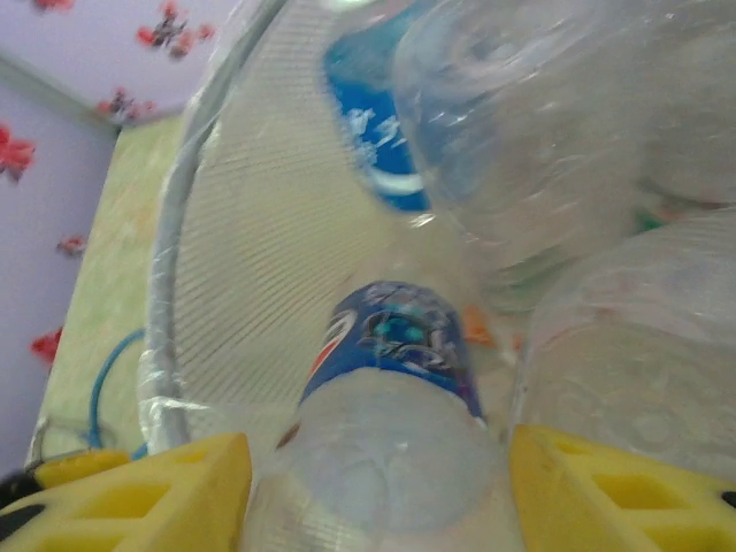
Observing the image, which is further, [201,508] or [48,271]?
[48,271]

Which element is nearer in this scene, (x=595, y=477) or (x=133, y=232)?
(x=595, y=477)

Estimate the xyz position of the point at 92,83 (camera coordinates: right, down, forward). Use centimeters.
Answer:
(-45.0, -31.2, 71.5)

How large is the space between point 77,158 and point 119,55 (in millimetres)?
232

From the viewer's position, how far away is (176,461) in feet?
0.252

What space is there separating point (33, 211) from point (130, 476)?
0.844 meters

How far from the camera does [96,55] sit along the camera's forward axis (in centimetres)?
65.3

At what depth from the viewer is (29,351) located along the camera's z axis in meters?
0.719

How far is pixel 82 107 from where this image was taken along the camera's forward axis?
30.13 inches

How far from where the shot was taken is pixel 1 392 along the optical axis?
0.687 m

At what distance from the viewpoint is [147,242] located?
64.8 cm

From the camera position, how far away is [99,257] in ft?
2.297

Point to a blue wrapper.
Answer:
(391,345)

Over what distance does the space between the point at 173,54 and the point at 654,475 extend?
73.4 cm

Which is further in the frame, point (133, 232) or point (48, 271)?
point (48, 271)

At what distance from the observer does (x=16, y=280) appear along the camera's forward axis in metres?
0.706

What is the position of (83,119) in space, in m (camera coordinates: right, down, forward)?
(-0.506, -0.277, 0.778)
